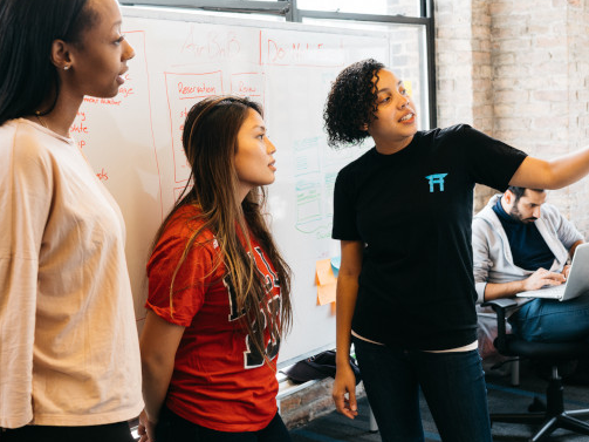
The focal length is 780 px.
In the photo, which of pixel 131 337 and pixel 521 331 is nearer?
pixel 131 337

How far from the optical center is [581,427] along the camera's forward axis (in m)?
3.03

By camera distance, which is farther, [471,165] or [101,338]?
[471,165]

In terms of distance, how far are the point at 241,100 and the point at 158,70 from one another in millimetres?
398

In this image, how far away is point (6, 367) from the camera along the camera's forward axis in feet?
3.87

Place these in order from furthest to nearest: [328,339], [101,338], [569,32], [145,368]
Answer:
[569,32]
[328,339]
[145,368]
[101,338]

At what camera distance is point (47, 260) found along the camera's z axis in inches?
47.9

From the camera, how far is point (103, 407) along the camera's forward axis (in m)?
1.27

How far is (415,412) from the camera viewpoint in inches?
76.0

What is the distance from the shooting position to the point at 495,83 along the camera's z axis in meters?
4.16

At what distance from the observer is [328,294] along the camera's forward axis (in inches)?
110

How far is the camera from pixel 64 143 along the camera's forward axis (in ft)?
4.29

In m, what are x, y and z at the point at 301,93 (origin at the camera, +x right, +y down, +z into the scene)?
(0.02, -0.44, 2.66)

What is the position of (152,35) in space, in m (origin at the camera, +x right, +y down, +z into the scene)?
(-0.38, -0.50, 2.12)

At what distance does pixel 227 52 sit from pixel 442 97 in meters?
2.01

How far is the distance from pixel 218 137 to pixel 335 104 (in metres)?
0.40

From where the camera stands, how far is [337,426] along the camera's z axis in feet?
11.2

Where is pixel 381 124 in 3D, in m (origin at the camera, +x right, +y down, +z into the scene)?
(0.21, -0.23, 1.89)

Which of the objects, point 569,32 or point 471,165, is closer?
point 471,165

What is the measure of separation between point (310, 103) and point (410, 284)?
106 cm

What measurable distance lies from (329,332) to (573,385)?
1.54m

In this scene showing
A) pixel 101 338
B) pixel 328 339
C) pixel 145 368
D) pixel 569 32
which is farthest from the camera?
pixel 569 32

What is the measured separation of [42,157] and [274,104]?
1.43m
